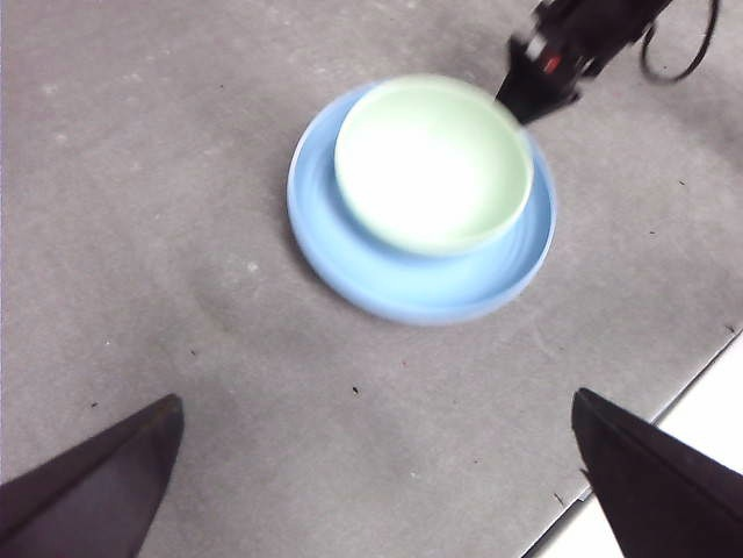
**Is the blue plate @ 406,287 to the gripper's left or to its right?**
Right.

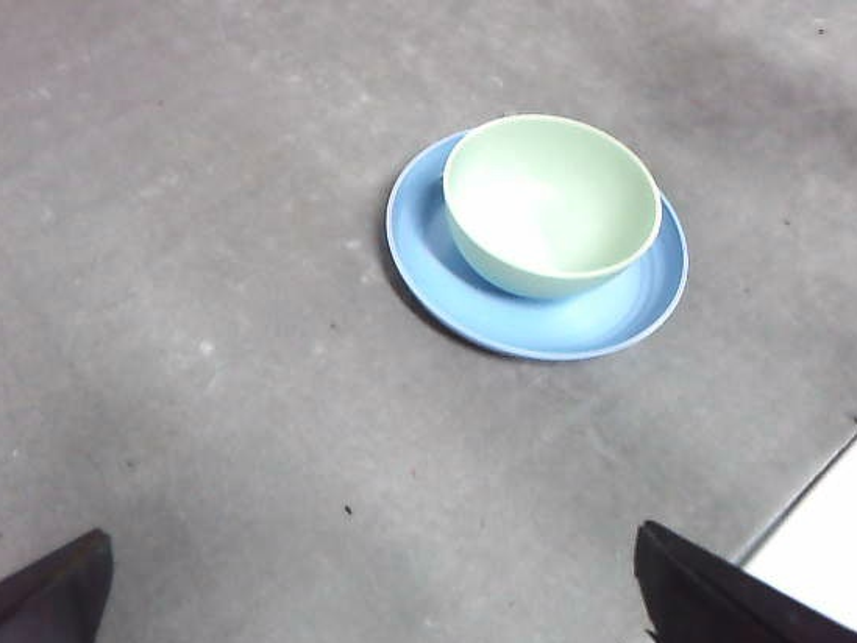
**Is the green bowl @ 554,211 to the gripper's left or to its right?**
Right.

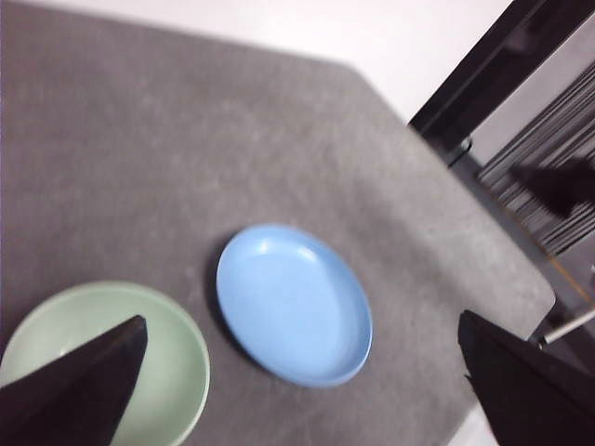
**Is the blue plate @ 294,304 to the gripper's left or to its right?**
Left.

